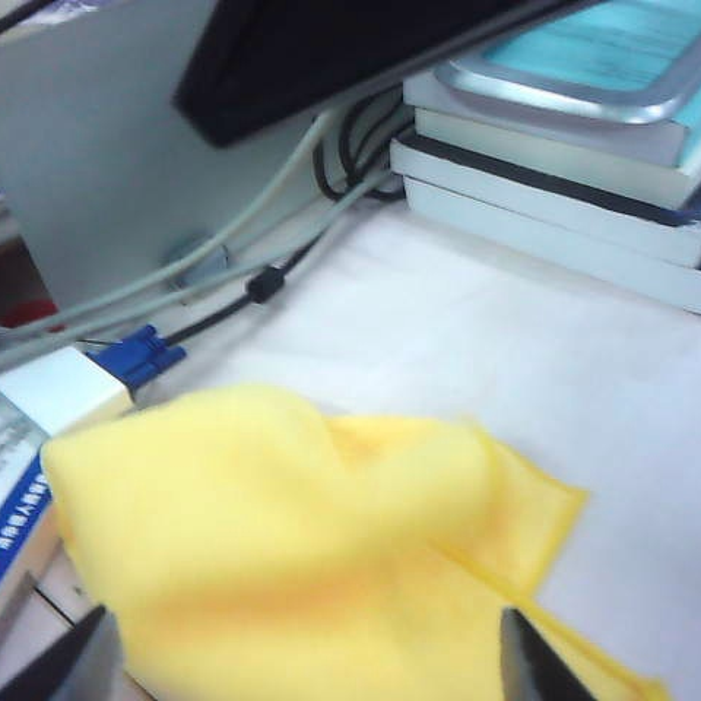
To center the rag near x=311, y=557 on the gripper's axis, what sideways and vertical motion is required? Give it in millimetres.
The sideways and vertical offset from the gripper's axis to the rag near x=311, y=557 is 12 mm to the left and 99 mm down.
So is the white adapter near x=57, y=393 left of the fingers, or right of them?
For the white adapter near x=57, y=393, it's left.
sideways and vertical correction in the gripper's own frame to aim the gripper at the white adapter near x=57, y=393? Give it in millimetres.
It's 136 mm to the left and 86 mm down.
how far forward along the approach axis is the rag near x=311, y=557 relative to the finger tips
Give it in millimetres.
The rag near x=311, y=557 is 106 mm ahead.
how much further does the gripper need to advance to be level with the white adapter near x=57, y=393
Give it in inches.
Approximately 7.6 in.
